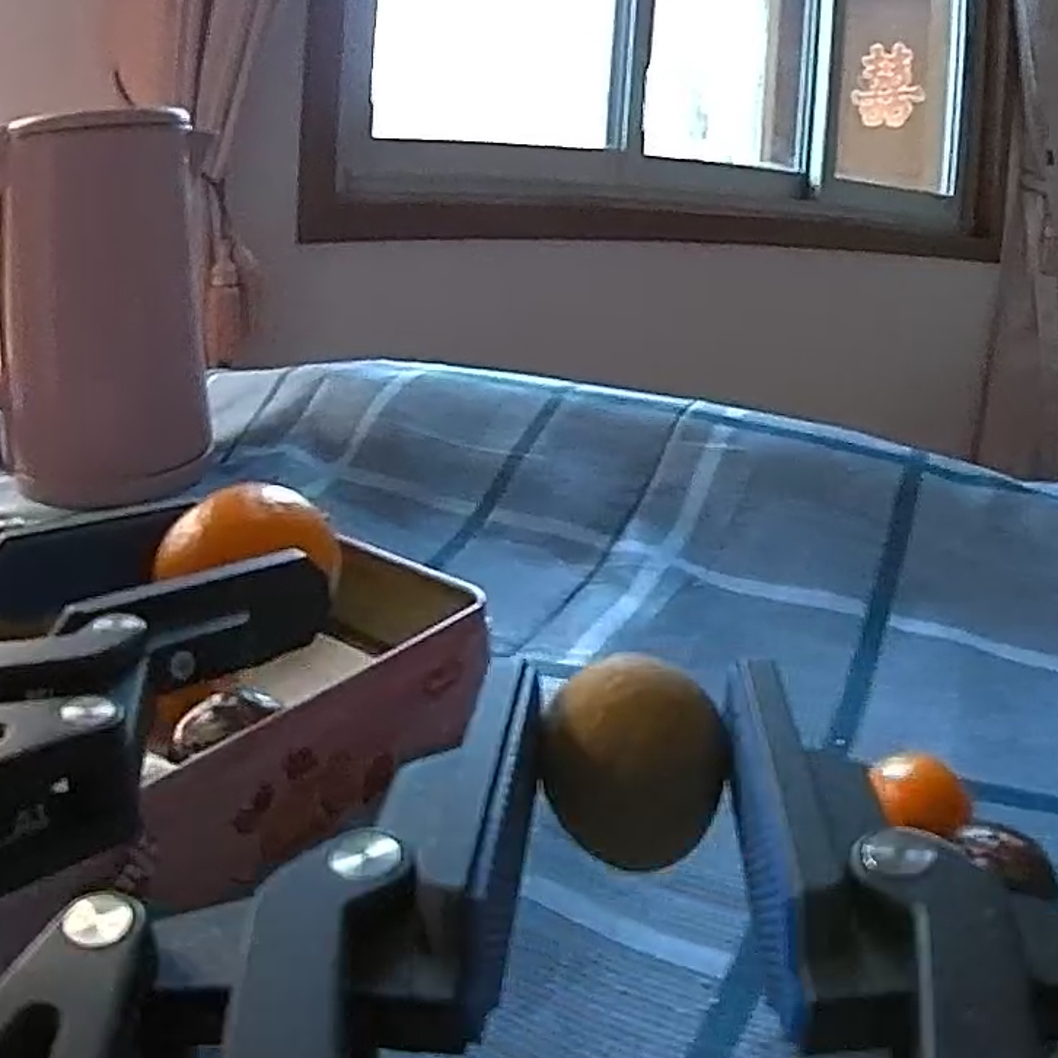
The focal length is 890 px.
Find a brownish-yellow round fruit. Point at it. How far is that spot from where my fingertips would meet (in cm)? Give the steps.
Where the fingertips would meet: at (629, 705), depth ≈ 12.9 cm
Brownish-yellow round fruit: at (637, 748), depth ≈ 10.7 cm
Ahead = object depth − fingertip depth = 10.7 − 12.9 = -2.2 cm
Right of the fingertips ≈ 0.1 cm
Down from the fingertips ≈ -0.1 cm
Distance = √(ahead² + right² + down²) = √((-2.2)² + 0.1² + (-0.1)²) = 2.2 cm
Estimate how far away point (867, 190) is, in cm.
202.8
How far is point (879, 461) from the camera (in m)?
0.45
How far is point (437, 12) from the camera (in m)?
1.32
